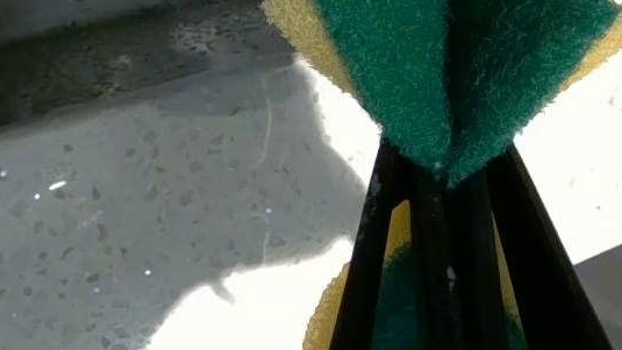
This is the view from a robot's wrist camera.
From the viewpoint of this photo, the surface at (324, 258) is 229 millimetres away.
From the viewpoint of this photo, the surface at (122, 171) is 204 millimetres away.
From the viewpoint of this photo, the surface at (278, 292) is 225 millimetres away.
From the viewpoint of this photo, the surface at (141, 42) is 317 millimetres away.
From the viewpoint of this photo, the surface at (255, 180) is 217 millimetres away.
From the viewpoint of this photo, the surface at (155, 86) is 210 millimetres away.
